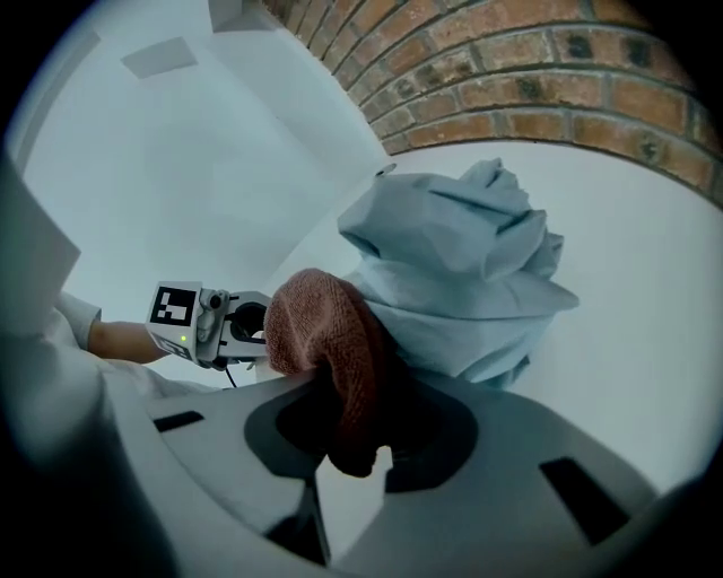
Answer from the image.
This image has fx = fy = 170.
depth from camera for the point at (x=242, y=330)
About 23.4 centimeters from the camera.
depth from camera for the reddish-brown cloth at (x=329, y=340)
About 7.9 centimeters from the camera.
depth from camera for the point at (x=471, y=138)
About 25.4 centimeters from the camera.
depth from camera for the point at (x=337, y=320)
About 8.2 centimeters from the camera.
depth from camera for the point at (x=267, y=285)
About 48.9 centimeters from the camera.
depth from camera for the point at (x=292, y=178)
About 42.8 centimeters from the camera.
